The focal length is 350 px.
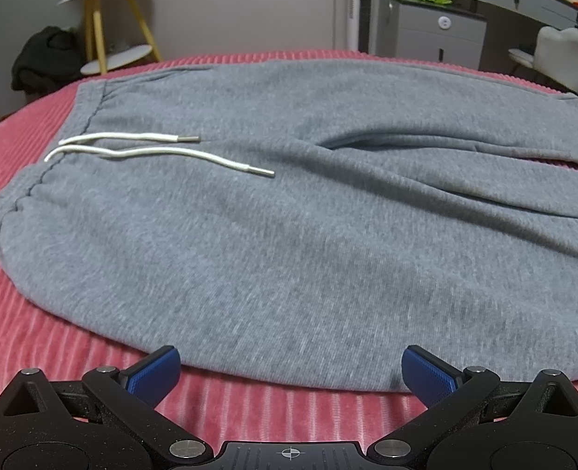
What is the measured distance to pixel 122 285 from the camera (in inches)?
8.31

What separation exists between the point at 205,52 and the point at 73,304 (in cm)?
183.3

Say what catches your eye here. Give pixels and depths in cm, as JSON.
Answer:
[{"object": "waistband", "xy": [4, 207], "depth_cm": 25.2}]

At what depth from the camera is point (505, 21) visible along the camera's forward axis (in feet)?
3.648

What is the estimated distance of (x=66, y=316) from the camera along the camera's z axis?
0.191 metres

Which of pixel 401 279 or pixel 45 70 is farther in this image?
pixel 45 70

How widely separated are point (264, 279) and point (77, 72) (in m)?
1.740

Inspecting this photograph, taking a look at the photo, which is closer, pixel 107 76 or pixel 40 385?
pixel 40 385

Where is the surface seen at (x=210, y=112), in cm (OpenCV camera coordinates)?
(-8.5, -13.5, 36.0)

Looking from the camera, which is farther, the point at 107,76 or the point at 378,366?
the point at 107,76

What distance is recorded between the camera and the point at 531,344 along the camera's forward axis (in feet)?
0.560

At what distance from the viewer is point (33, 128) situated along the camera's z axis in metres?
0.421

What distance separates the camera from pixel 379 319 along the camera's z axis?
0.196 metres

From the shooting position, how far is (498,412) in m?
0.078

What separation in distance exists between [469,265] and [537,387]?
166 millimetres

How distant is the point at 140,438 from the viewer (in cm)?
6.2

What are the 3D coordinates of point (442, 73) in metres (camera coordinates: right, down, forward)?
(0.239, -0.259, 0.469)

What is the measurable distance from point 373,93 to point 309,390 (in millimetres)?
357
